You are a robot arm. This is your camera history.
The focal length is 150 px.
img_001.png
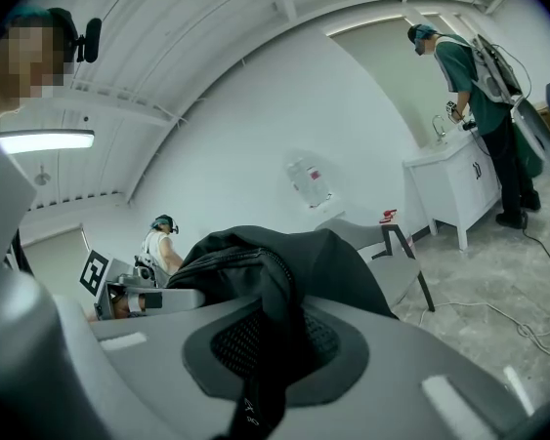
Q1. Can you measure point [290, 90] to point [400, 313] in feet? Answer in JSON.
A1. {"answer_ft": 7.0}

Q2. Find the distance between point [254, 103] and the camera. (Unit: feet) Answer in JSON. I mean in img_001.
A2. {"answer_ft": 4.5}

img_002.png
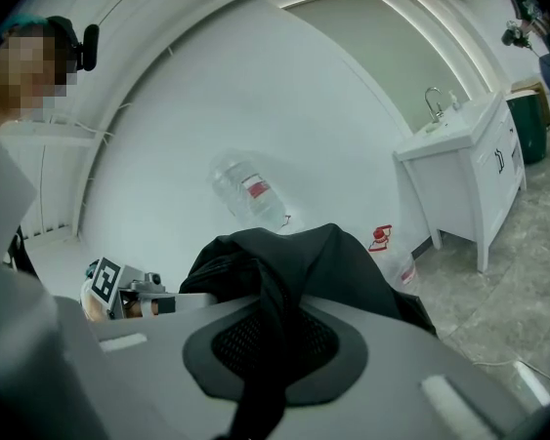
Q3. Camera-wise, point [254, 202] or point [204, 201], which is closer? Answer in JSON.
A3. {"answer": "point [254, 202]"}

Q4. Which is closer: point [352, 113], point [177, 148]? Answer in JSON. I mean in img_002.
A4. {"answer": "point [352, 113]"}

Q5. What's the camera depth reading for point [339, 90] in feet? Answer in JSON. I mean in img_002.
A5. {"answer_ft": 2.3}

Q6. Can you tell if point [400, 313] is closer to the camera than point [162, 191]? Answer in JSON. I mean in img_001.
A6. {"answer": true}

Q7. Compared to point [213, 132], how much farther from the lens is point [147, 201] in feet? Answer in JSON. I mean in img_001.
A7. {"answer_ft": 2.2}

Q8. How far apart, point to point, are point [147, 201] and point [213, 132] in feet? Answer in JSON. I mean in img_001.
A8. {"answer_ft": 6.2}

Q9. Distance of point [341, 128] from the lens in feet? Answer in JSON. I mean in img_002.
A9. {"answer_ft": 2.5}

